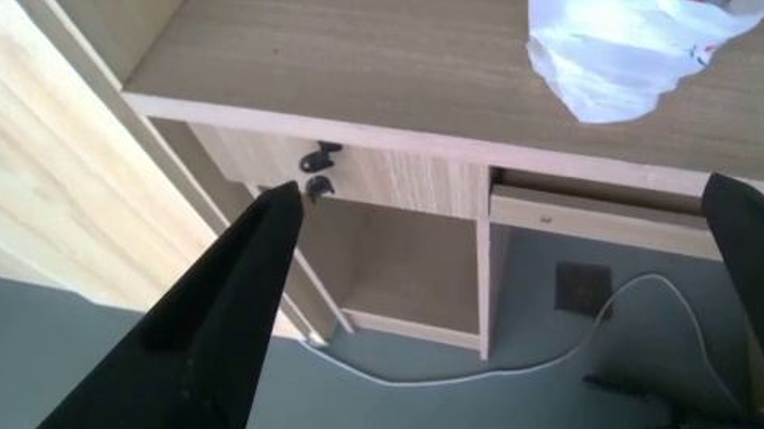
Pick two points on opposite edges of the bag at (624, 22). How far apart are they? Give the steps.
True size ≈ 14.9 cm
Opposite edges: (530, 22), (758, 22)
Apparent size = 758 − 530 = 228 px
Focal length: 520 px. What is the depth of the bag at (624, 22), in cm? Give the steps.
Distance from the camera = focal length × true size / apparent size = 520 × 14.9 / 228 = 34.0 cm
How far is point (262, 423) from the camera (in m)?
1.014
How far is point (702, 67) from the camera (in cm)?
40.5
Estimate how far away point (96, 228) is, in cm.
71.0
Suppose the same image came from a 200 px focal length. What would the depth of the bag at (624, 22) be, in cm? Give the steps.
Distance from the camera = focal length × true size / apparent size = 200 × 14.9 / 228 = 13.1 cm
